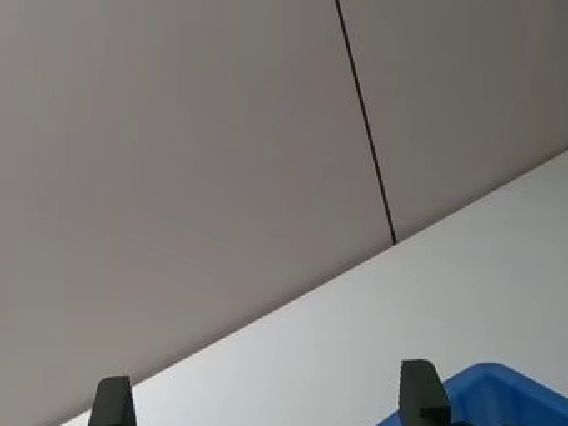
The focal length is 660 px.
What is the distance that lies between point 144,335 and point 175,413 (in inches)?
3.25

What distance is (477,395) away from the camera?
35.6cm

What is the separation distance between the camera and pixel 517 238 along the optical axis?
0.61 metres

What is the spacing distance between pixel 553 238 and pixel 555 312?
111 millimetres

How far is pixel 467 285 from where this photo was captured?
1.855ft

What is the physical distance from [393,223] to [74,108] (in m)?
0.34

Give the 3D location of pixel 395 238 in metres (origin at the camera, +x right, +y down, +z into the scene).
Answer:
(0.111, 0.025, 0.674)

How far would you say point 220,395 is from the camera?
503 millimetres

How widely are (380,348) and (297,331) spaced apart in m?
0.07

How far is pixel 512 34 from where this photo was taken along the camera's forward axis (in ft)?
2.25

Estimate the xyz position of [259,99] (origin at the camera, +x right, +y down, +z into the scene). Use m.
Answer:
(-0.022, -0.098, 0.561)

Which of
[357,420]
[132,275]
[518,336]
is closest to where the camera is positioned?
[357,420]

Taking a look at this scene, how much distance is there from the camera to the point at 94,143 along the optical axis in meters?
0.49

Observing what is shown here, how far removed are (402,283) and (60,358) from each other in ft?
0.96

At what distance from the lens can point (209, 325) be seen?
0.58m

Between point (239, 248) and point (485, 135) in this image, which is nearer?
point (239, 248)

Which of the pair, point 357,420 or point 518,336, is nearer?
point 357,420

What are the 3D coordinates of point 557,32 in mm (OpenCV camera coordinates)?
(293, -195, 716)

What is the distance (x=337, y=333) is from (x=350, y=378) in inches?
2.30

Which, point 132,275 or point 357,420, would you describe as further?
point 132,275

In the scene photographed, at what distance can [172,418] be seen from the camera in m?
0.49

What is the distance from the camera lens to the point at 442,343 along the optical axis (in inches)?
19.80

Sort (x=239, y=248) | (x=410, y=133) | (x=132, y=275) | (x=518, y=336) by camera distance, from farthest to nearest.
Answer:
1. (x=410, y=133)
2. (x=239, y=248)
3. (x=132, y=275)
4. (x=518, y=336)
